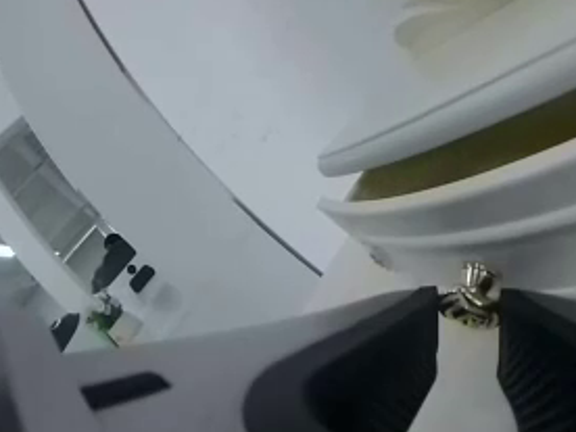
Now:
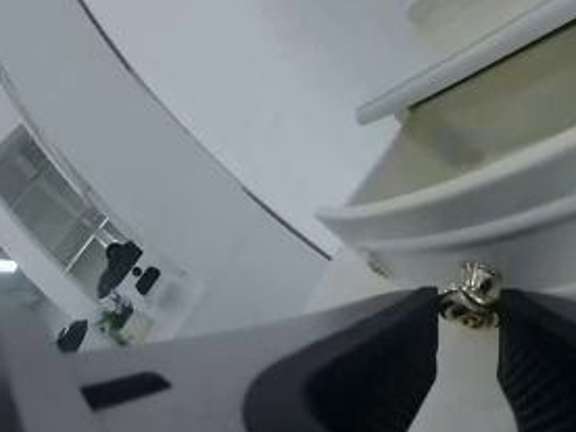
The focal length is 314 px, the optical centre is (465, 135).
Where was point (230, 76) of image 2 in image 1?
[219, 86]
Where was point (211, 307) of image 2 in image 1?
[198, 318]
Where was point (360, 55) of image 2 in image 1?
[348, 74]
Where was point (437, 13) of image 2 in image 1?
[429, 34]
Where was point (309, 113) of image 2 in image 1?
[298, 130]
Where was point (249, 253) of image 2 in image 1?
[239, 264]
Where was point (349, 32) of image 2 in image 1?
[337, 48]
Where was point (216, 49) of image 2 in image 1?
[204, 57]
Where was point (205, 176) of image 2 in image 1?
[197, 183]
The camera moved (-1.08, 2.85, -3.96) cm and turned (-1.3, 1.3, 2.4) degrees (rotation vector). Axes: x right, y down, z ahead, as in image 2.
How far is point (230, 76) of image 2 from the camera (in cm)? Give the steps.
Match in image 1: (219, 86)
Lens distortion: too large to triangulate
Depth ≈ 45.2 cm
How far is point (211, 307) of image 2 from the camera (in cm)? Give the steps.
Match in image 1: (198, 318)
Lens distortion: too large to triangulate
Depth ≈ 55.8 cm
